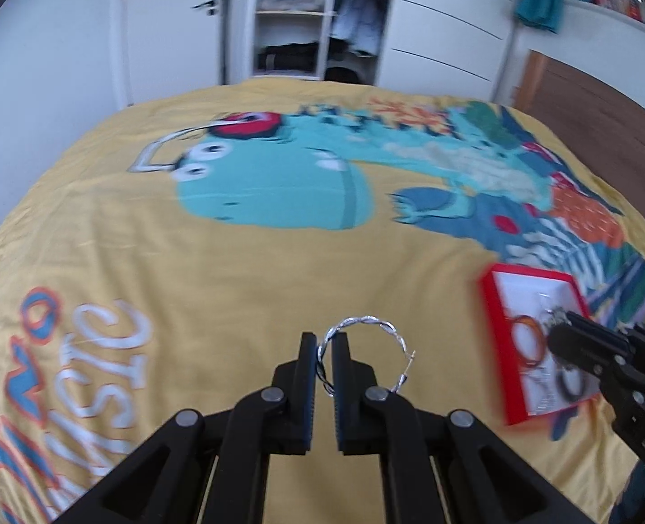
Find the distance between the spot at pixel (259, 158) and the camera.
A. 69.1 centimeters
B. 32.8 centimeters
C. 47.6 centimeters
C
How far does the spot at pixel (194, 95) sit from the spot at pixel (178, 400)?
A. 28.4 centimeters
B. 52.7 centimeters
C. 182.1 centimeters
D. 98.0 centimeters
D
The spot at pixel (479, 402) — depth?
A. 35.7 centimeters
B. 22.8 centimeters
B
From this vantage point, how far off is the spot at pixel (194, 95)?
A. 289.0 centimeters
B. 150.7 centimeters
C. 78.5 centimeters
C
